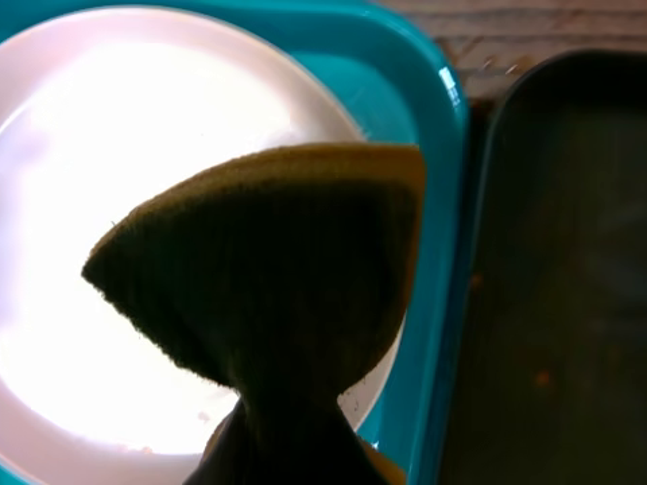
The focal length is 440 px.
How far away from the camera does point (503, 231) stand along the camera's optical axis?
169 millimetres

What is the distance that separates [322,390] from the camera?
79 millimetres

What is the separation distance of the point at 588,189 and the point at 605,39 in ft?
0.172

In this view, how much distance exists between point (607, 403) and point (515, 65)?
13.5 cm

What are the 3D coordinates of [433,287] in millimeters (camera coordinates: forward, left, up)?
(158, -38, -16)

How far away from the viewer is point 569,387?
180mm

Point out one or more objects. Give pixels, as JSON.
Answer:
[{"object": "dark sponge", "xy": [278, 256]}]

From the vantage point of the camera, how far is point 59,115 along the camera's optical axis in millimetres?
157

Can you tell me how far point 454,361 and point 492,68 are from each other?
0.107m

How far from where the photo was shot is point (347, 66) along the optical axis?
0.159m

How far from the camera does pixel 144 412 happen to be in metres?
0.173

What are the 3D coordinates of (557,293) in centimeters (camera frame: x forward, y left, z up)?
(17.3, -8.8, -1.9)

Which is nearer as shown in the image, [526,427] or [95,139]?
[95,139]

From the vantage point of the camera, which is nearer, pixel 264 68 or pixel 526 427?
pixel 264 68

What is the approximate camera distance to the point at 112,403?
0.172 metres

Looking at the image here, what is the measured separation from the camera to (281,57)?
0.502 ft

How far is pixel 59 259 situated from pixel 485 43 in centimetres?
18.0
